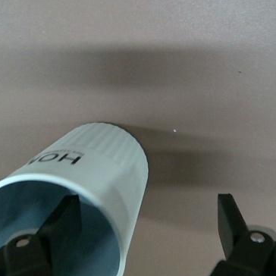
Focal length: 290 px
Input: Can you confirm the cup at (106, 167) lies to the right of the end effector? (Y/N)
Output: N.
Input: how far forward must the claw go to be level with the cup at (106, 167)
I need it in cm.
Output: 0.8 cm.
